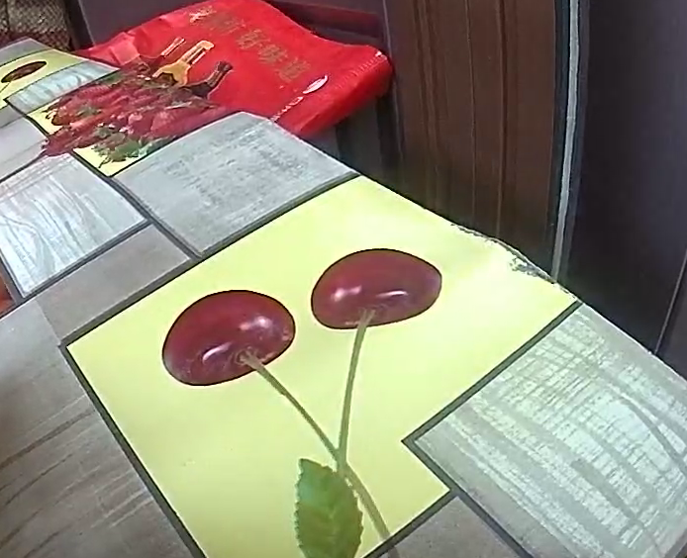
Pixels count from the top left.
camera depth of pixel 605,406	14.5cm
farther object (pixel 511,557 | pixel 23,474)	Pixel 23,474
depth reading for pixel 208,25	67.6cm
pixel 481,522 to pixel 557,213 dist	24.8cm
